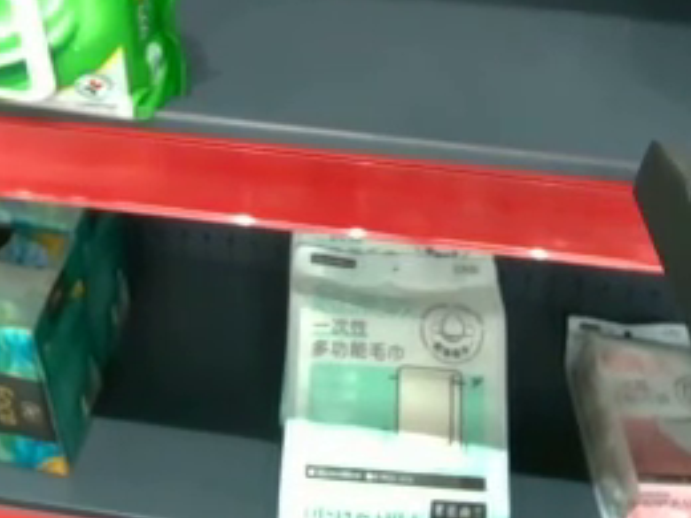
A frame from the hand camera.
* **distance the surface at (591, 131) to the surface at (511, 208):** 2.3 in.
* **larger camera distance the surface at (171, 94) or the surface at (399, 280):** The surface at (399, 280).
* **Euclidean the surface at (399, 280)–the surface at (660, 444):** 9.2 in.
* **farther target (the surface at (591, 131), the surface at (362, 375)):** The surface at (362, 375).
